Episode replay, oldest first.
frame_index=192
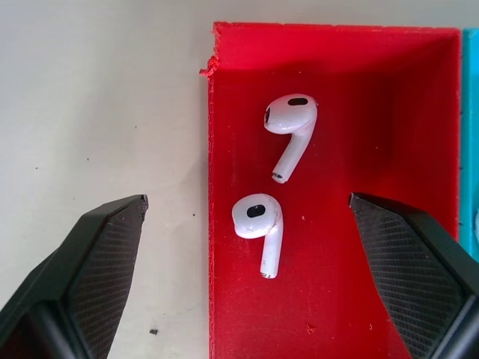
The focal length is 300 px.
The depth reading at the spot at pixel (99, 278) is 0.067m.
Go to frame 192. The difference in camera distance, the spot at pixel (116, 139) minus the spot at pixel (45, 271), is 0.064m.
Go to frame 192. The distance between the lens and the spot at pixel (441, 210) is 0.101m.
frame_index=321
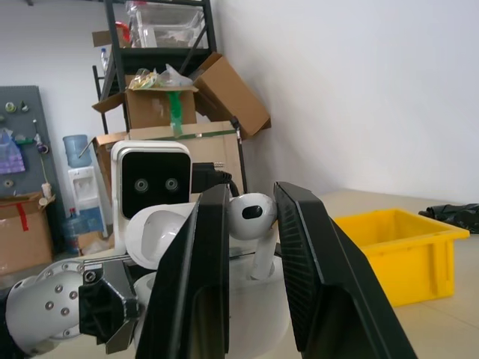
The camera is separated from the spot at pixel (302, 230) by 0.068m.
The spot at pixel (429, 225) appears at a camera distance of 0.377m.
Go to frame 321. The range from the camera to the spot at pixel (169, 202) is 0.192m.
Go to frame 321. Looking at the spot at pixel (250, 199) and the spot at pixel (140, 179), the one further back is the spot at pixel (140, 179).
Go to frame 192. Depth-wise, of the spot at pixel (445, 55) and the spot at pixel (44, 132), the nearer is the spot at pixel (445, 55).
